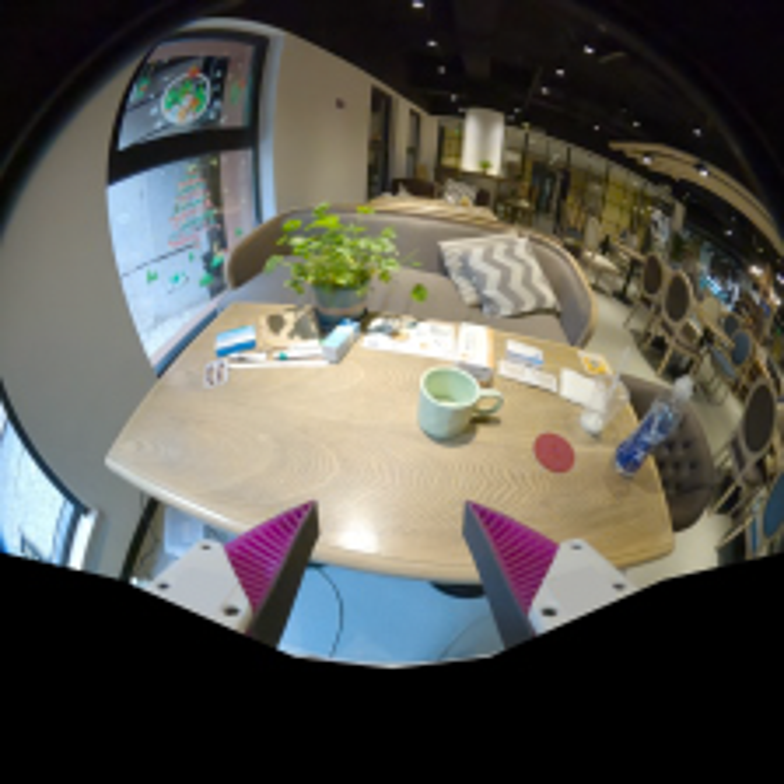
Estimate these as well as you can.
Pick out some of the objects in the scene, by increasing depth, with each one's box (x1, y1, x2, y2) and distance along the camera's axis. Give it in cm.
red round coaster: [536, 434, 574, 472], 50.3 cm
light green mug: [420, 368, 504, 441], 56.0 cm
potted green plant: [266, 203, 402, 329], 62.5 cm
white paper: [560, 368, 595, 406], 64.7 cm
blue and white box: [322, 326, 360, 364], 65.0 cm
blue and white box: [217, 326, 256, 357], 65.0 cm
white paper: [497, 360, 556, 392], 66.4 cm
gray sofa: [220, 206, 595, 346], 73.6 cm
gray zigzag pillow: [466, 238, 560, 315], 129.0 cm

